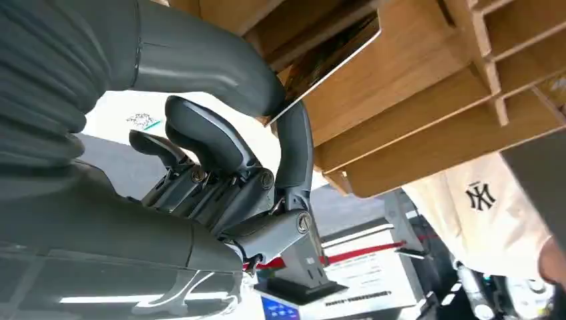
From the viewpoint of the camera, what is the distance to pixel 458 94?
152 mm

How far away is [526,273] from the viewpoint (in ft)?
2.21

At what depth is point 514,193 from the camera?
67.2 cm

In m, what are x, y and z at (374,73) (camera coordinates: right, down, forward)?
(0.051, -0.050, 0.162)

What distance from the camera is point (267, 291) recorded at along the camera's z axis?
127.8cm

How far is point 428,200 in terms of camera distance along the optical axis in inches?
31.25

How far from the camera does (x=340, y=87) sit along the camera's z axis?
0.17 m

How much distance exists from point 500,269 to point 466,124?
0.72 m

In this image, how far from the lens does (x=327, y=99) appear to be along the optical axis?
6.74 inches

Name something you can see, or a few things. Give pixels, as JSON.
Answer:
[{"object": "card", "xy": [327, 67]}]

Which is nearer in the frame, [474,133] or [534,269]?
[474,133]

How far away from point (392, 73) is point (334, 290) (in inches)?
57.34

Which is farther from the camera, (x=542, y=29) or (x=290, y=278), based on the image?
(x=290, y=278)

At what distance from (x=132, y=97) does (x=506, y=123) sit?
0.24 meters

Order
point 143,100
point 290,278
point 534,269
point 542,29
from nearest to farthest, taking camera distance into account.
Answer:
point 542,29, point 143,100, point 534,269, point 290,278

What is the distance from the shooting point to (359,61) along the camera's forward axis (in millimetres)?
161

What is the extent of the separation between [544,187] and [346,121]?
0.542 ft

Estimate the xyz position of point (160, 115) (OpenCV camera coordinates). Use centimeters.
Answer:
(-10.6, -4.1, 24.8)
